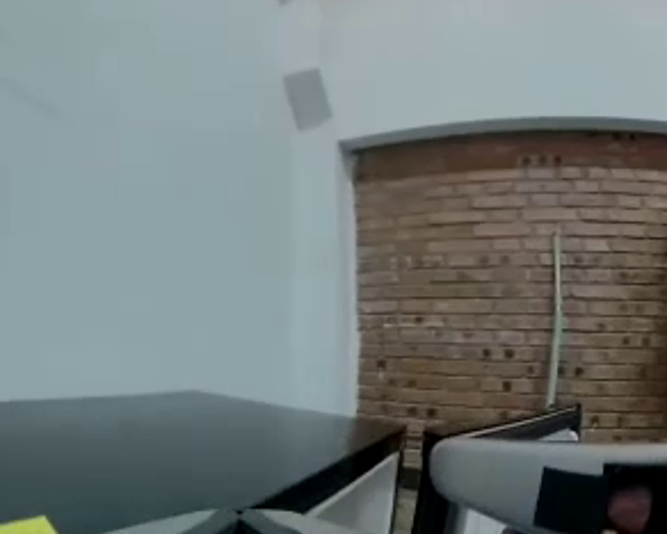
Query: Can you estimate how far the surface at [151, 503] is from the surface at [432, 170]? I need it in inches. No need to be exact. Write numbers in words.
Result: Sixty-two inches
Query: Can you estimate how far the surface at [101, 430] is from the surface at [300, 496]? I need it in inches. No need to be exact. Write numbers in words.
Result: Seven inches
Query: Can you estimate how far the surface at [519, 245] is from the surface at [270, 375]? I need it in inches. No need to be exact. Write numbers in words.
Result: Forty-two inches
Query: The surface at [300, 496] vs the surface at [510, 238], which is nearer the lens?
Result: The surface at [300, 496]
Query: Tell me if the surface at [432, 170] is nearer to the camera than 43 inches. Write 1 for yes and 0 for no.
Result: 0
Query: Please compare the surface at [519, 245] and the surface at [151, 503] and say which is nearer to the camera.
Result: The surface at [151, 503]
